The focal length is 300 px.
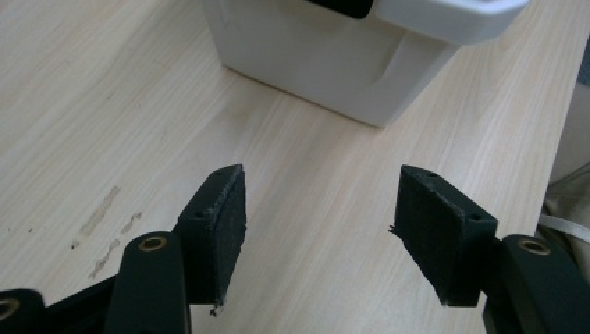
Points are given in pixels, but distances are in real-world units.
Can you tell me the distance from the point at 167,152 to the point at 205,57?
92mm

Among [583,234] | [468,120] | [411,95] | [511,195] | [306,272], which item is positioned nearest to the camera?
[411,95]

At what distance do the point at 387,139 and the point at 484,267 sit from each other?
0.182 m

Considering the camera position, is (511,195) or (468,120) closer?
(511,195)

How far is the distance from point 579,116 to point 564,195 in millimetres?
101

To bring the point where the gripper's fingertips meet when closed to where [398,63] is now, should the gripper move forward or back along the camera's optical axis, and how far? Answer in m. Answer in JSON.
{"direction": "forward", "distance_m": 0.052}

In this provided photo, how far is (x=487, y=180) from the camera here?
9.34 inches

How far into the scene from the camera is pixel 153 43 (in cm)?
26.7

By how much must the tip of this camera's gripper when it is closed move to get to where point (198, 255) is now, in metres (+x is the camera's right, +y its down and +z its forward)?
(-0.033, 0.014, -0.042)

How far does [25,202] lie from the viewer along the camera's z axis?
21.8 cm

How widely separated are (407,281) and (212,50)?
24.5 cm

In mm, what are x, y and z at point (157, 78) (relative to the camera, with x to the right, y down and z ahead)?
(-115, -75, 255)

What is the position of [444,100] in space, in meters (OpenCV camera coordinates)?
(0.131, -0.057, 0.259)

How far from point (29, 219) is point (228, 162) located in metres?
0.146

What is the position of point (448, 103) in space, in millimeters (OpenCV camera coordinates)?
(134, -54, 259)

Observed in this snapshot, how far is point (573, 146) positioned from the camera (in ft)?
1.175

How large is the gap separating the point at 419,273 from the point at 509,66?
0.209 meters

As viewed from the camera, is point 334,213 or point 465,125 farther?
point 465,125

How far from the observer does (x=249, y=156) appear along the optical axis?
236 mm

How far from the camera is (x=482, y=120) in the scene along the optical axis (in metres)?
0.255

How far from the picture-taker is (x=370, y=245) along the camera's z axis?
0.218 metres

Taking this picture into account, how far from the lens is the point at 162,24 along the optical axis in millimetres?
274

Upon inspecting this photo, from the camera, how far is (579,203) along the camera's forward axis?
0.322 meters

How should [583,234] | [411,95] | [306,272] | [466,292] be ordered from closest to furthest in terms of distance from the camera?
[466,292]
[411,95]
[306,272]
[583,234]

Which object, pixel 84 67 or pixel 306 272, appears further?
pixel 84 67

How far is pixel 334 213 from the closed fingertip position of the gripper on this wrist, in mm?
117

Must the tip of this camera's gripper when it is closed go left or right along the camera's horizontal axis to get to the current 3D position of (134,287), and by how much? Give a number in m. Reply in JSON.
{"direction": "left", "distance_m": 0.040}
